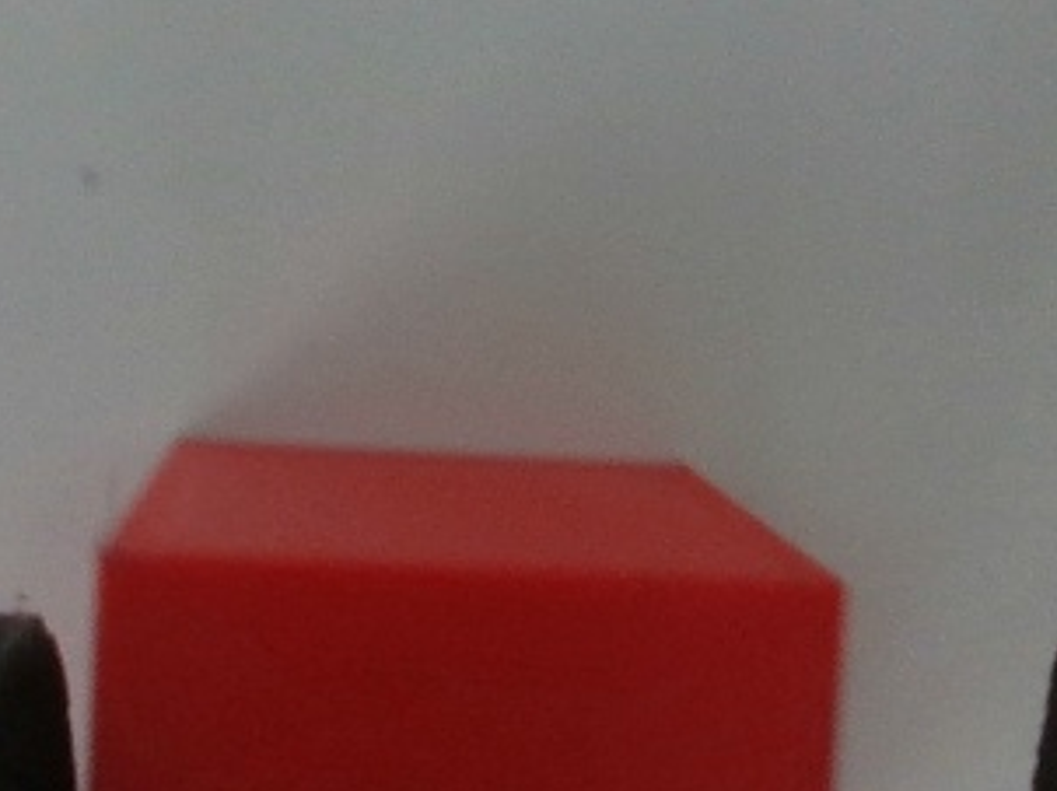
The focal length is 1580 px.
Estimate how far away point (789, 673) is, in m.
0.126
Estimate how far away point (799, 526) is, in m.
0.162
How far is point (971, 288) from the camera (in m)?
0.161
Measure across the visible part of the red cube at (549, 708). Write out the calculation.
Actual size ≈ 5.9 cm
Opposite edges: (96, 694), (835, 718)
Size in pixels = √((835 - 96)² + (718 - 694)²) = 739 px
